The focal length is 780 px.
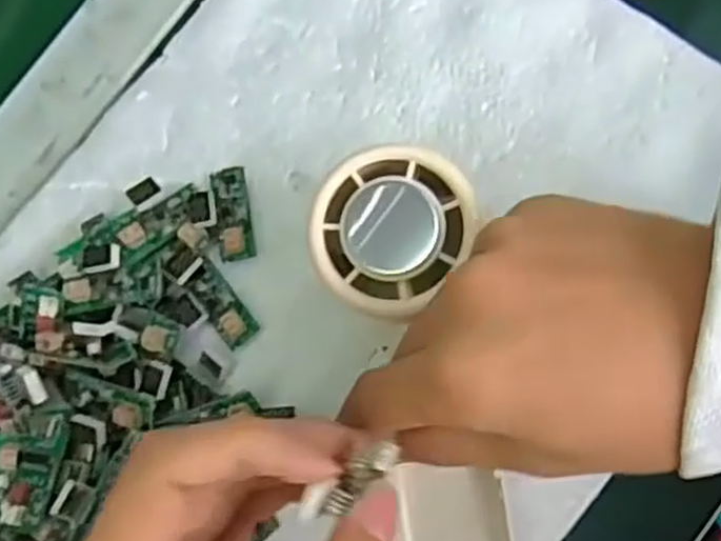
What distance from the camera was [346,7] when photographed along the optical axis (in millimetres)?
334

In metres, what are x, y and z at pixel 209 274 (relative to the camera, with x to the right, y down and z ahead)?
(-0.056, 0.003, 0.312)

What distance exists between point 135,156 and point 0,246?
66 millimetres

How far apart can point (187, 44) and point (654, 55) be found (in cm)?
19.3

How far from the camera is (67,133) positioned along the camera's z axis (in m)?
0.360

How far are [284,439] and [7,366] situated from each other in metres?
0.140

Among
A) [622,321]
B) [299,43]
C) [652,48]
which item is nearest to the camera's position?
[622,321]

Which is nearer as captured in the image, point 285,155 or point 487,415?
point 487,415

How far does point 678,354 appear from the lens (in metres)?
0.179

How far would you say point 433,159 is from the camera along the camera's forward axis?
24.8 centimetres

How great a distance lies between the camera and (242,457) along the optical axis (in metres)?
0.201

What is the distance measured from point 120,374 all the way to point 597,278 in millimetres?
180

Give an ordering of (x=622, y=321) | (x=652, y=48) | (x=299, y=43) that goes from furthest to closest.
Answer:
(x=299, y=43) → (x=652, y=48) → (x=622, y=321)

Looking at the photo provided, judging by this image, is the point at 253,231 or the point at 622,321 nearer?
the point at 622,321

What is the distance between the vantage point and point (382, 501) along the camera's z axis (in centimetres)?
20.6

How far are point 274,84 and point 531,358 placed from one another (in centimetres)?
19.1

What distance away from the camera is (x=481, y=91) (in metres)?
0.311

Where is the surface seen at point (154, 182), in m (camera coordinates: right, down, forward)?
(-0.076, -0.032, 0.312)

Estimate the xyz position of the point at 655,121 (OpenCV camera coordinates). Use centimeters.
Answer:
(11.4, -5.7, 29.0)

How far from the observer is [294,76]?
0.332 metres

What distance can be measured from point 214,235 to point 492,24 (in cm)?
13.9

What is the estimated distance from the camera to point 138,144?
338 mm
